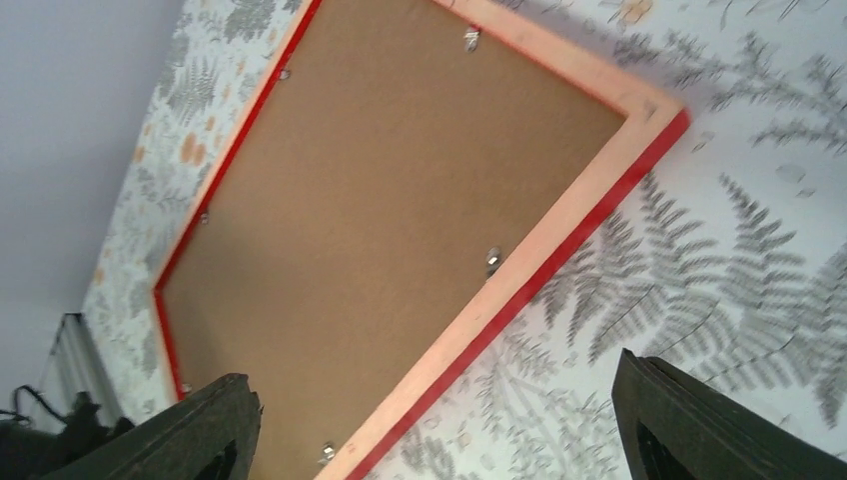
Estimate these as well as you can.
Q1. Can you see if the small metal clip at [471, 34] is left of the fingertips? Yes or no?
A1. No

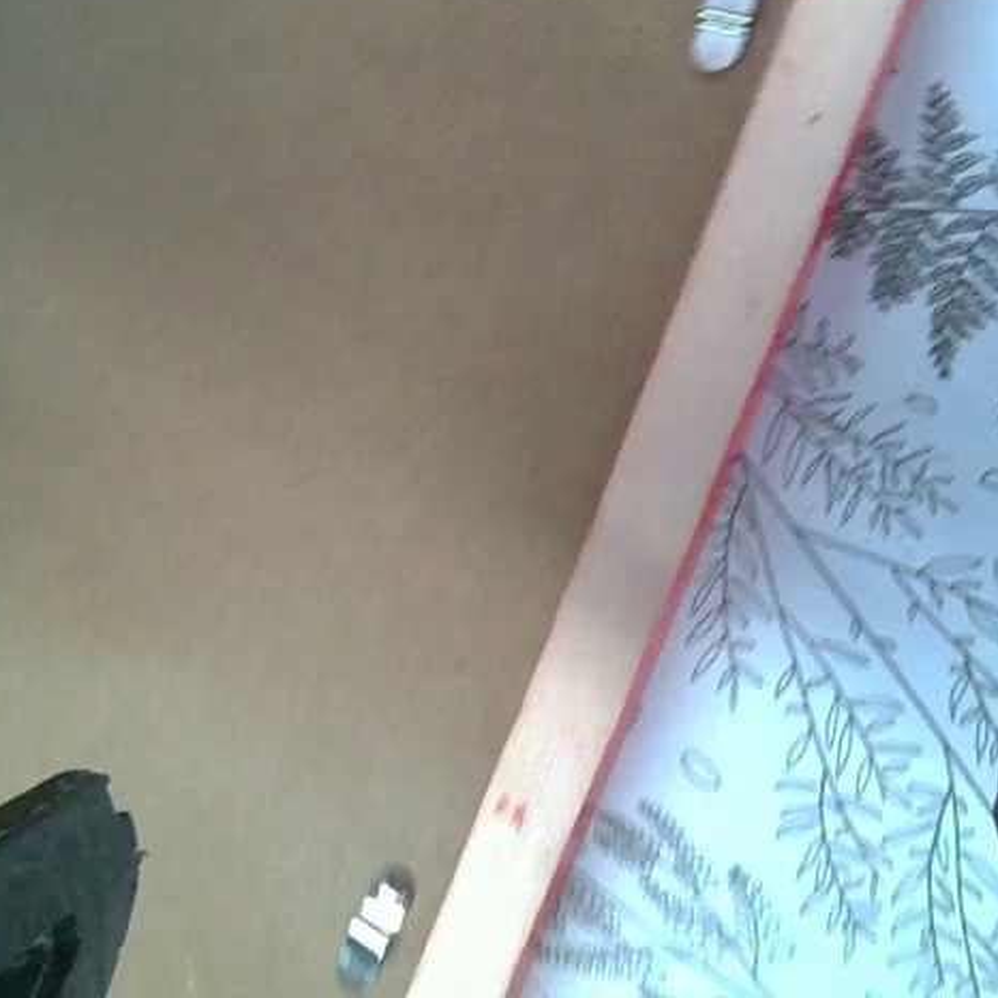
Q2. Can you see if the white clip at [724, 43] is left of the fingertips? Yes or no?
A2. No

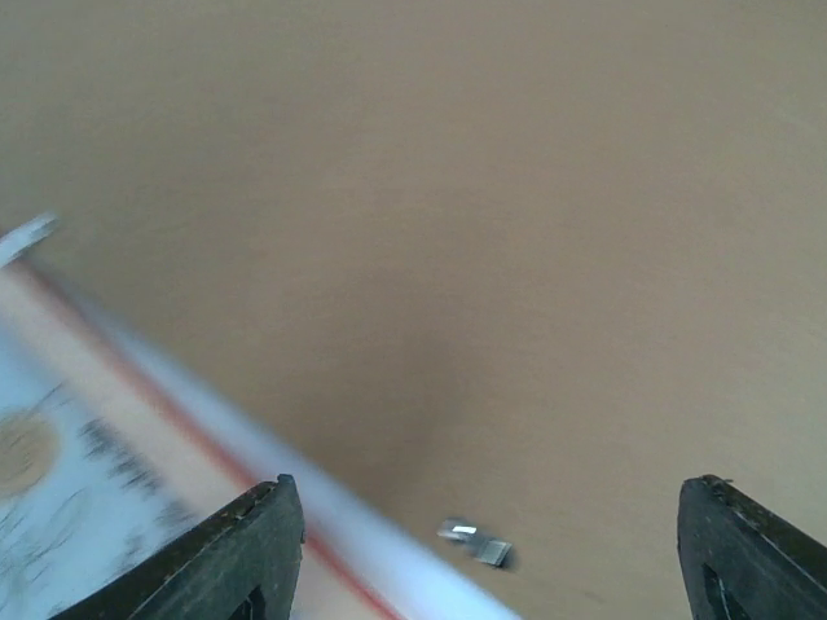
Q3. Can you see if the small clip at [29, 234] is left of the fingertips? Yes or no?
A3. Yes

